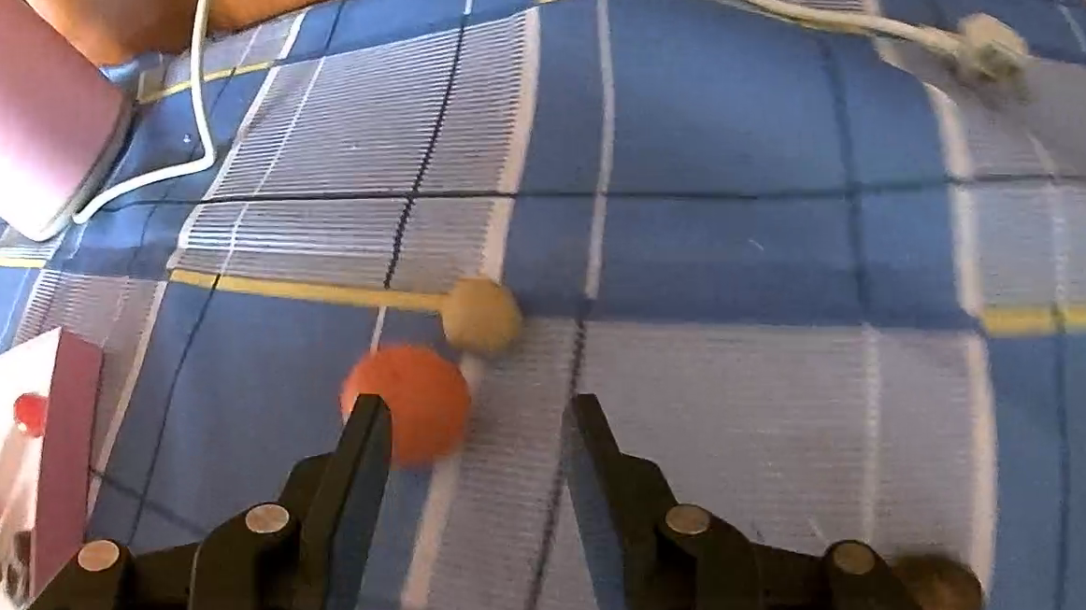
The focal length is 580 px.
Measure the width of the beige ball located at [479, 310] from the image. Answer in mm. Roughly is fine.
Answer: 27 millimetres
